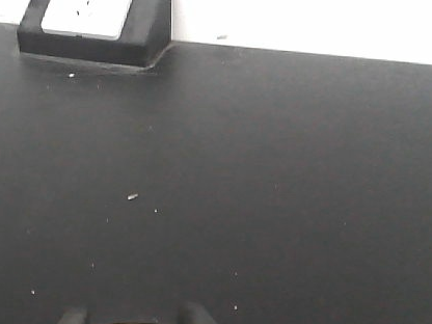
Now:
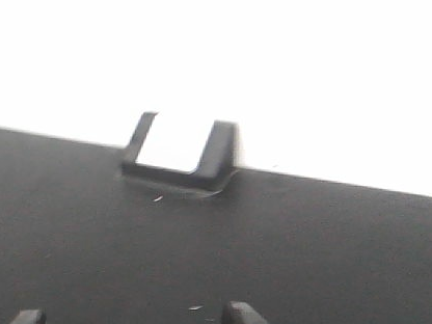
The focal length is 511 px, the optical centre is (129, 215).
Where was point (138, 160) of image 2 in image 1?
[41, 26]
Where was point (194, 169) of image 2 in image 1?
[118, 34]
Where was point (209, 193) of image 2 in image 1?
[139, 68]
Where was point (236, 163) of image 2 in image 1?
[173, 35]
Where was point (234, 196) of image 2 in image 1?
[173, 71]
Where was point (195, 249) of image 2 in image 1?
[125, 130]
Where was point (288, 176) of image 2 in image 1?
[239, 48]
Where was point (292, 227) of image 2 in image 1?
[254, 101]
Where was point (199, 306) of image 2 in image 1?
[135, 198]
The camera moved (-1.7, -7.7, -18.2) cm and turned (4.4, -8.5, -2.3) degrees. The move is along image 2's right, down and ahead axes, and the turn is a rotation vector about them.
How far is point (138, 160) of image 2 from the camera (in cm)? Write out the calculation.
Same point in image 1: (41, 26)
Lens distortion: small
With the camera's turn undone = (41, 26) rotated by (-4.4, 8.5, 2.3) degrees = (125, 70)
Shift in y = 70 - 160 = -90 px
Pixels from centre = 70 - 215 = -145 px
Depth = (focal length * move down - pixels from centre * move ahead) / shift = (511 * (-7.7) - (-145) * (-18.2)) / (-90) = (-3934.7 - 2639) / (-90) = -6573.7 / (-90) = 73.0 cm
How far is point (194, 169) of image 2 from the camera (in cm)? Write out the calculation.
Same point in image 1: (118, 34)
Lens distortion: small
With the camera's turn undone = (118, 34) rotated by (-4.4, 8.5, 2.3) degrees = (200, 77)
Shift in y = 77 - 169 = -92 px
Pixels from centre = 77 - 215 = -138 px
Depth = (focal length * move down - pixels from centre * move ahead) / shift = (511 * (-7.7) - (-138) * (-18.2)) / (-92) = (-3934.7 - 2511.6) / (-92) = -6446.3 / (-92) = 70.1 cm
